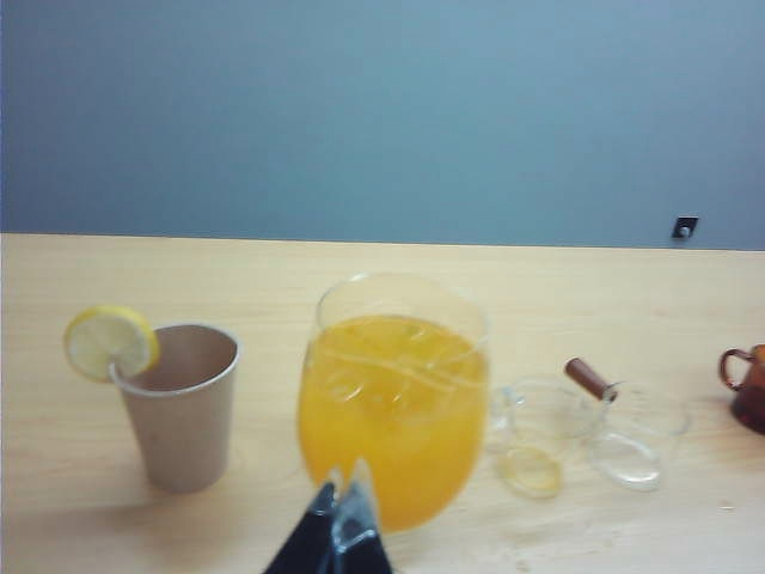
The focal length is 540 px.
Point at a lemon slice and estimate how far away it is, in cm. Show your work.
Location: (110, 342)
Opposite edges: (65, 352), (155, 331)
Apparent size = sqrt((155 - 65)**2 + (352 - 331)**2) = 92 px
Physical size ~ 5.3 cm
Distance from the camera = focal length * physical size / apparent size = 540 * 5.3 / 92 = 31.1 cm
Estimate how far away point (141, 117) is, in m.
1.667
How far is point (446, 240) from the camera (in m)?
2.058
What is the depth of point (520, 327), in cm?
59.5
